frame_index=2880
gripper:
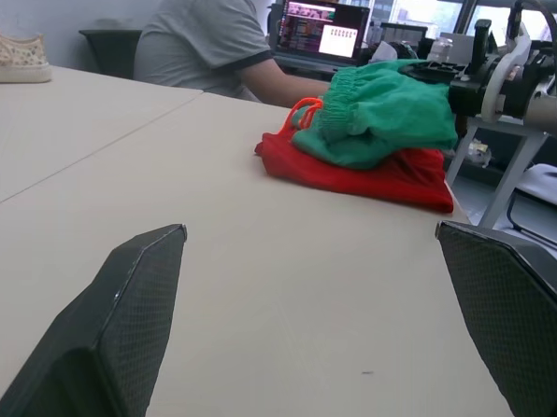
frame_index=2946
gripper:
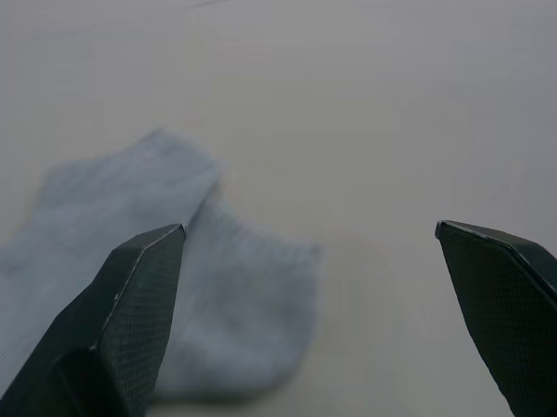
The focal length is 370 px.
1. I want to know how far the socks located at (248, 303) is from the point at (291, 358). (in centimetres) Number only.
2.5
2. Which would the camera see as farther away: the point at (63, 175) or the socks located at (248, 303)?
point at (63, 175)
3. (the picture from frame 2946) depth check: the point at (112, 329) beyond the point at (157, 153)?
no
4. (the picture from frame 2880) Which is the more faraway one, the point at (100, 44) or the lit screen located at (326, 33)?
lit screen located at (326, 33)
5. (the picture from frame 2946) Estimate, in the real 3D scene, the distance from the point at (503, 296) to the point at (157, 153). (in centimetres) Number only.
17.3
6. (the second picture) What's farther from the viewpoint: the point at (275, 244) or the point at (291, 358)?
point at (275, 244)
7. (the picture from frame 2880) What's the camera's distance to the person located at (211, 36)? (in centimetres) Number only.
86.2
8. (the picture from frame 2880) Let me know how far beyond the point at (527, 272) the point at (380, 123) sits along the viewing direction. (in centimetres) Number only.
29.7
